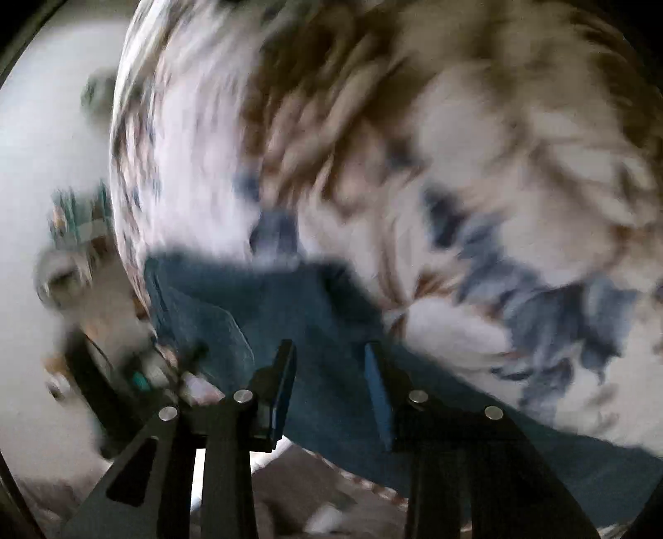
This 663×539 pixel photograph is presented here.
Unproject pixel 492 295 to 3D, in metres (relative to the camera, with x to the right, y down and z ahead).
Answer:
(0.081, 0.007, 0.107)

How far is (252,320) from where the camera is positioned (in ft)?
0.686

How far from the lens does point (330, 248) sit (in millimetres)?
151

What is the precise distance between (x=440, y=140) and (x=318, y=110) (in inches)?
2.53

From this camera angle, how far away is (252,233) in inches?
7.13

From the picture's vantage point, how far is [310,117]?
11.7 centimetres

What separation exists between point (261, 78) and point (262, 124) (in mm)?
35

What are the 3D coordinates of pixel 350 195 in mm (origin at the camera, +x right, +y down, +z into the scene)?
(12, -45, 129)

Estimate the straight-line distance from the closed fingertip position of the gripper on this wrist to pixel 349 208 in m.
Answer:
0.076

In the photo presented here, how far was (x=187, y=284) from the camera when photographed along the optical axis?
0.854ft

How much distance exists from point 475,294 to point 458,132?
0.253 ft

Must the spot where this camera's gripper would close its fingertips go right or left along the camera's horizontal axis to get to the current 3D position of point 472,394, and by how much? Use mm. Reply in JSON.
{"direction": "right", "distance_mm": 86}

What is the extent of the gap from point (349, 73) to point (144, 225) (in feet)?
1.154

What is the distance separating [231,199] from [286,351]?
0.427ft

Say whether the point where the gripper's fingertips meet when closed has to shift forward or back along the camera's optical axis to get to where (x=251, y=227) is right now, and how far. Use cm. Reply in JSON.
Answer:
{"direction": "forward", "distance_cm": 5.1}

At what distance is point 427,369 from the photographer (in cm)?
14.2

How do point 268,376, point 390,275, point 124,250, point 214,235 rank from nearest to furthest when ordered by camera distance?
1. point 268,376
2. point 390,275
3. point 214,235
4. point 124,250

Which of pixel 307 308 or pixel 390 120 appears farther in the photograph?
pixel 307 308

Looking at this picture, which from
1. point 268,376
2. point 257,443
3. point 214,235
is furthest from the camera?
point 214,235

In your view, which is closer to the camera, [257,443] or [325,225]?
[257,443]

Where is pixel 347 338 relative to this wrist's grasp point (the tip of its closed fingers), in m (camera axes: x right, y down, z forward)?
(0.012, 0.001, 0.035)

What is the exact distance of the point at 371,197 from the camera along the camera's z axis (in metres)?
0.121

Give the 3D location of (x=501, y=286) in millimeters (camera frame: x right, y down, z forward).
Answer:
(83, 2, 103)

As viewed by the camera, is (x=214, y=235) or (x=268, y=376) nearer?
(x=268, y=376)

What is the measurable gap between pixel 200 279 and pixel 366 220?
19.3cm

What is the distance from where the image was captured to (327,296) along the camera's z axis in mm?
164

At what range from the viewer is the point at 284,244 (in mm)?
170
